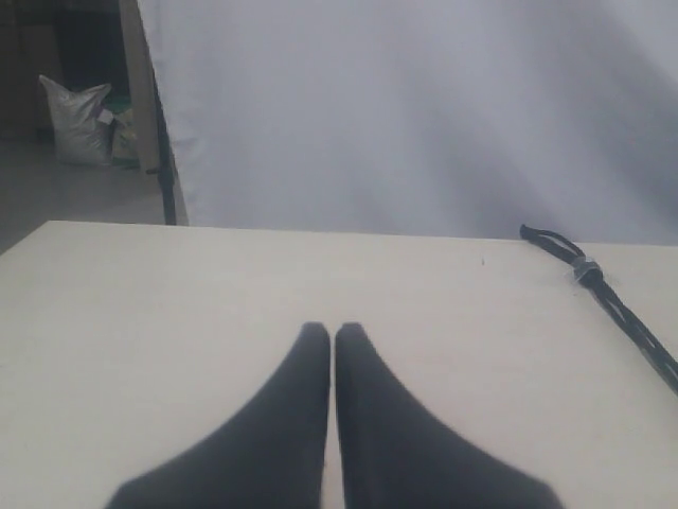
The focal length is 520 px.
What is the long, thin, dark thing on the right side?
A black cord or cable
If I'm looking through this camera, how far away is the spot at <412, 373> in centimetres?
45.7 cm
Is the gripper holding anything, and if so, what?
No, nothing
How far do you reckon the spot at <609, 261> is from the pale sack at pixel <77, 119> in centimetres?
305.8 cm
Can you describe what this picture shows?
Two dark gripper fingers point out over an empty pale tabletop with a black cord at its right side, a whitish sheet hanging behind it and some sacks on the floor in the back left.
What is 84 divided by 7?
12
